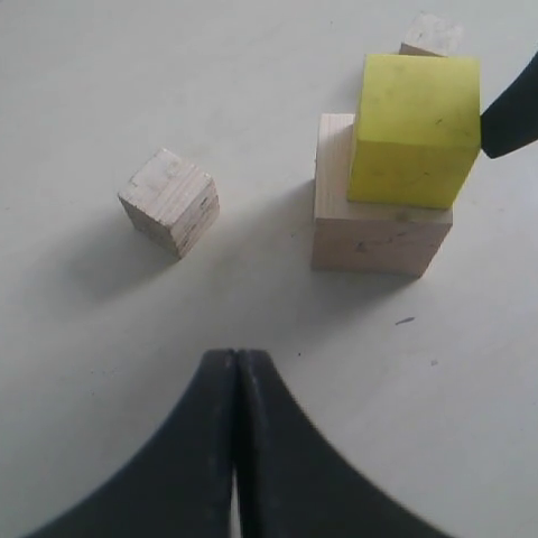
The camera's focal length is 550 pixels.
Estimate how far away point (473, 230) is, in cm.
40.5
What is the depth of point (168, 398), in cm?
37.1
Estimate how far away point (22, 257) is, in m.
0.428
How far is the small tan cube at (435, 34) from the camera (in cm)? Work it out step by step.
Real size ≈ 4.2 cm
Endpoints: (406, 33), (460, 36)
Size in pixels = √((460 − 406)² + (36 − 33)²) = 54 px
Distance = focal length × real size ÷ size in pixels = 550 × 4.2 ÷ 54 = 42.8 cm
